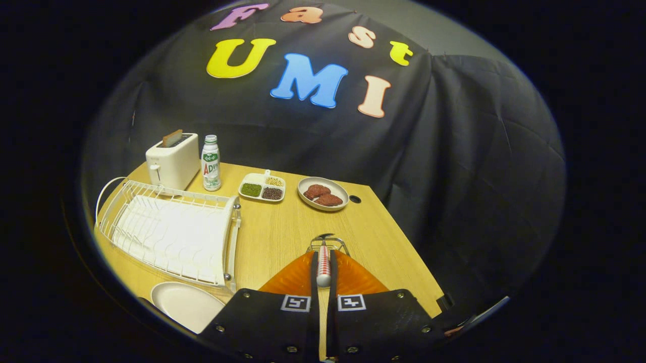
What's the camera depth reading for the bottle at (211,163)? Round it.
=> From where the picture was taken, the bottle at (211,163) is about 38 cm away.
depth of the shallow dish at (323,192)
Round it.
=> From the viewpoint of this photo, the shallow dish at (323,192) is 64 cm away.
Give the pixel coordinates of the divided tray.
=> (262,187)
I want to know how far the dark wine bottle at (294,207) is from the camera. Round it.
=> No dark wine bottle in view, so I can't say.
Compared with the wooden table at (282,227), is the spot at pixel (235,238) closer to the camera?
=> yes
